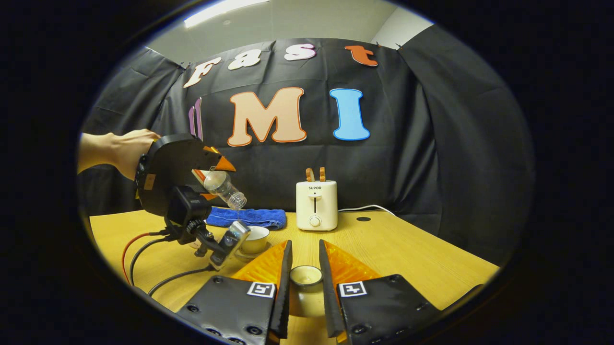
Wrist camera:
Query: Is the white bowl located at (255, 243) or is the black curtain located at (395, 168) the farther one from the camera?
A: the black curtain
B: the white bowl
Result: A
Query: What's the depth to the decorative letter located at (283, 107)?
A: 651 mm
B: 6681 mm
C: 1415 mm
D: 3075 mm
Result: A
